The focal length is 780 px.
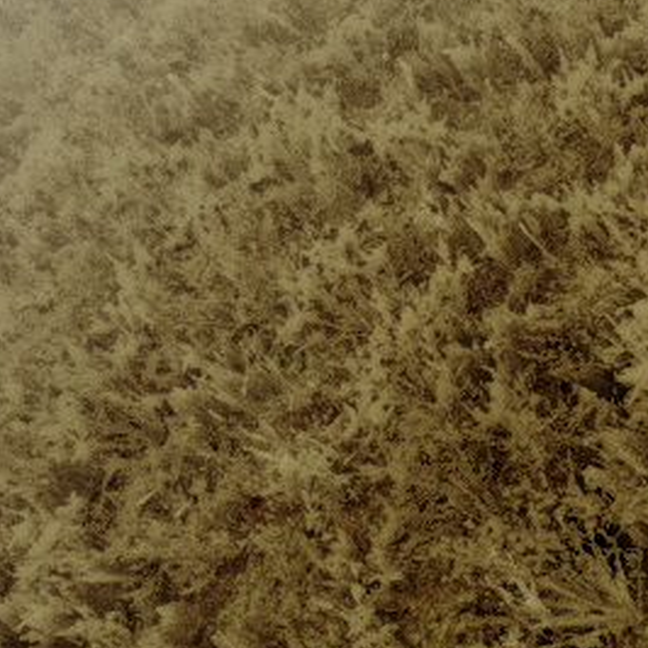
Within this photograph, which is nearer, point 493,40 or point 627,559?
point 627,559

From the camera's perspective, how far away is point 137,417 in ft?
14.6

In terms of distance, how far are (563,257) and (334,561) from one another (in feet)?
5.74

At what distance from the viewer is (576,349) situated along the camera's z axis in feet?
11.4

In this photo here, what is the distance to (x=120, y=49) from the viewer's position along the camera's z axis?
647cm

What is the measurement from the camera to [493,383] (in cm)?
330

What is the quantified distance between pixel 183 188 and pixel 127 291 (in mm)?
694

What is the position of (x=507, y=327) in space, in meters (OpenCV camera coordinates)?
(0.83, 0.01, 3.39)

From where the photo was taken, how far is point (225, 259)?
13.2 ft

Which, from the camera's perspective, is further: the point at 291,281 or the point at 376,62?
the point at 376,62

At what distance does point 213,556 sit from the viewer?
3835mm

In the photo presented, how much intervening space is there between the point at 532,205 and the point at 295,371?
1527 millimetres

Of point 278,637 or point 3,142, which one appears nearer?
point 278,637

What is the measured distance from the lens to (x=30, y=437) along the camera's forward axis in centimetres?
445

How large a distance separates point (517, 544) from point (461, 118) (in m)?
2.58

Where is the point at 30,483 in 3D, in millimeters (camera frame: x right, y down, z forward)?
(-1401, 758, 4336)

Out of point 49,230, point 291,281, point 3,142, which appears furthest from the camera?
point 3,142

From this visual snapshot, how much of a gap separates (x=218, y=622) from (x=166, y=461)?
2.61ft

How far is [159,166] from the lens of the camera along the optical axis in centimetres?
527

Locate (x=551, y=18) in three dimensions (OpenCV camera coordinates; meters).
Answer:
(1.27, -1.70, 4.02)

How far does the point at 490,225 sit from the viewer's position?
3.73m

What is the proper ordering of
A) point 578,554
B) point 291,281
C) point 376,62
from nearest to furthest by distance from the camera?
point 578,554
point 291,281
point 376,62

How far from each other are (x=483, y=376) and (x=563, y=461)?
54 centimetres
